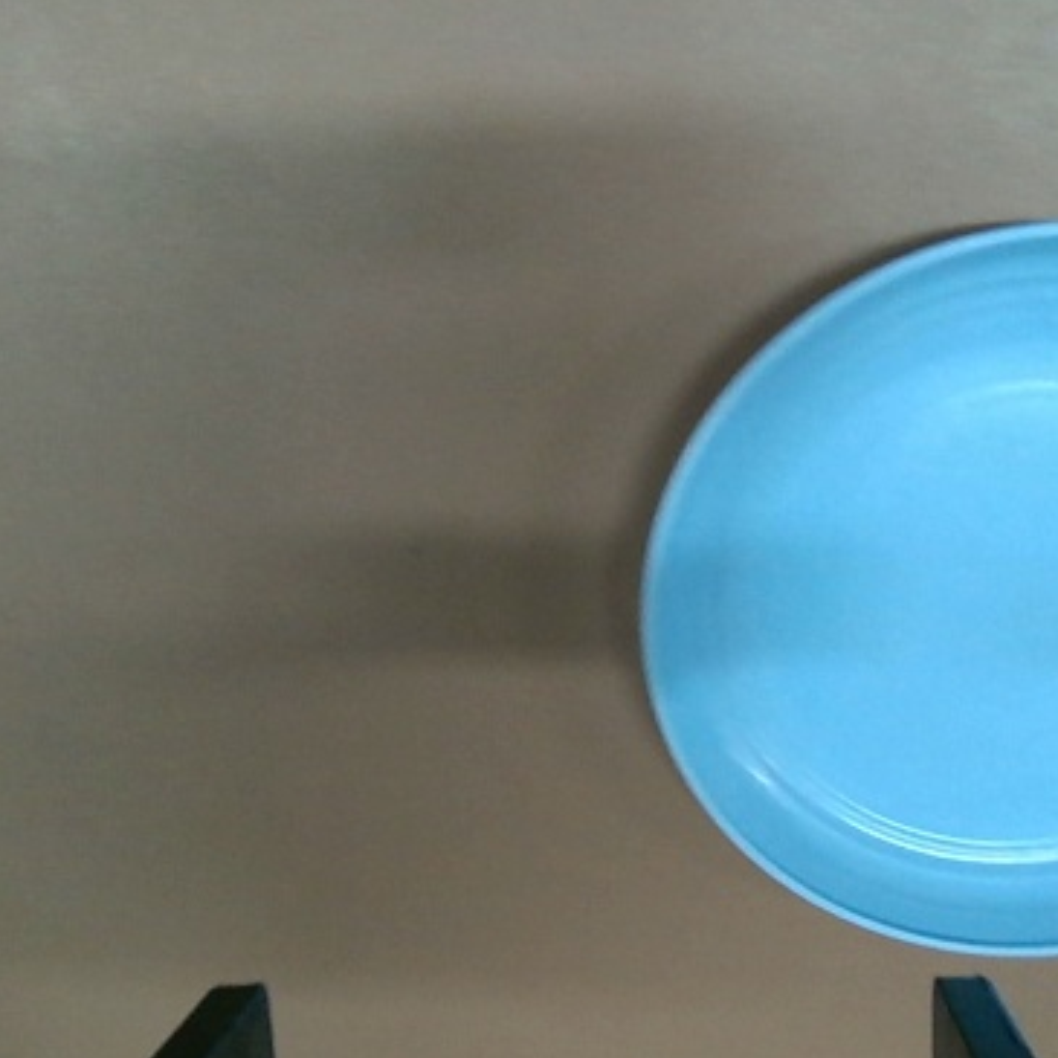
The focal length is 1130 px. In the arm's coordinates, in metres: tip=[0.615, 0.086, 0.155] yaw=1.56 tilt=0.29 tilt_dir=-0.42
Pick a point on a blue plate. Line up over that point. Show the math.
Blue plate: at (1056, 604)
Spot straight below the gripper: (692, 620)
Offset right in the picture ≈ 0.094 m
Offset up in the picture ≈ 0.002 m
Picture right, in the arm's axes = (cos(yaw), sin(yaw)) = (cos(1.56), sin(1.56)) = (0.011, 1.000)
Picture up, in the arm's axes = (-sin(yaw), cos(yaw)) = (-1.000, 0.011)
Move = offset right * picture right + offset up * picture up = 0.094 * (0.011, 1.000) + 0.002 * (-1.000, 0.011) = (-0.001, 0.094) m
Goal = tip + move = (0.615, 0.086) + (-0.001, 0.094) = (0.614, 0.180) m
Length of the move = sqrt((-0.001)^2 + 0.094^2) = 0.094 m
Already lined up (within 0.02 m)? 0.094 >= 0.02, so no
